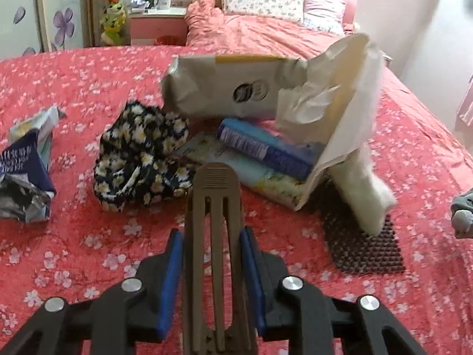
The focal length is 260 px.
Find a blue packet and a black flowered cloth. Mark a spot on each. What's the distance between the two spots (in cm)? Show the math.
Blue packet: at (265, 147), depth ≈ 17.5 cm
Black flowered cloth: at (141, 160), depth ≈ 15.0 cm
Offset across the image ≈ 8.0 cm
Depth offset = 17.5 − 15.0 = 2.5 cm
Total distance = √(offset across the image² + depth offset²) = √(8.0² + 2.5²) = 8.4 cm
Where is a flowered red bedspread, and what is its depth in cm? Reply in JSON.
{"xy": [4, 278], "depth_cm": 11.3}
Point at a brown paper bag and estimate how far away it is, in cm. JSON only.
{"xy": [227, 88], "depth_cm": 17.1}
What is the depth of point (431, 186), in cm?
23.2
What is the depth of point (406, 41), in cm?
200.3
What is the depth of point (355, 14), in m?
1.765
